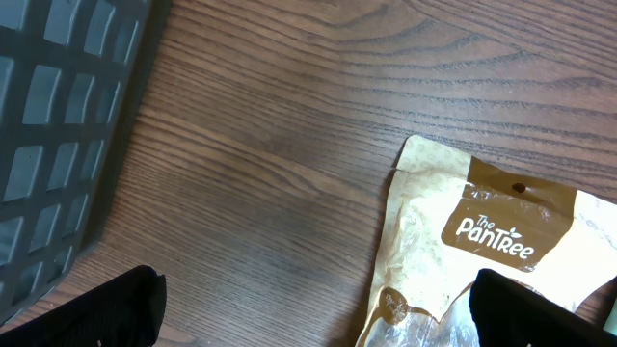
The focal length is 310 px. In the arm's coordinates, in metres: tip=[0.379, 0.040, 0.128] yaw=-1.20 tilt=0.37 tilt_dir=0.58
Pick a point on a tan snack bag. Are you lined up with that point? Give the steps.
Tan snack bag: at (476, 217)
Where the gripper would land: (324, 202)
Gap right in the image ≈ 0.101 m
Gap up in the image ≈ -0.004 m
Image right, in the arm's axes = (cos(yaw), sin(yaw)) = (cos(-1.20), sin(-1.20)) = (0.362, -0.932)
Image up, in the arm's axes = (-sin(yaw), cos(yaw)) = (0.932, 0.362)
Move = gap right · image right + gap up · image up = 0.101 · (0.362, -0.932) + (-0.004) · (0.932, 0.362) = (0.033, -0.096) m
Goal = tip + move = (0.379, 0.040) + (0.033, -0.096) = (0.412, -0.056) m
Distance to move = √(0.033² + (-0.096)²) = 0.102 m
Lined up (within 0.02 m)? 0.102 ≥ 0.02, so no
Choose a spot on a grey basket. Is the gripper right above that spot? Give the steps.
Grey basket: at (69, 39)
Where the gripper would land: (324, 202)
Gap right in the image ≈ -0.112 m
Gap up in the image ≈ 0.090 m
Image right, in the arm's axes = (cos(yaw), sin(yaw)) = (cos(-1.20), sin(-1.20)) = (0.362, -0.932)
Image up, in the arm's axes = (-sin(yaw), cos(yaw)) = (0.932, 0.362)
Move = gap right · image right + gap up · image up = -0.112 · (0.362, -0.932) + 0.090 · (0.932, 0.362) = (0.043, 0.137) m
Goal = tip + move = (0.379, 0.040) + (0.043, 0.137) = (0.422, 0.177) m
Distance to move = √(0.043² + 0.137²) = 0.144 m
Lined up (within 0.02 m)? 0.144 ≥ 0.02, so no
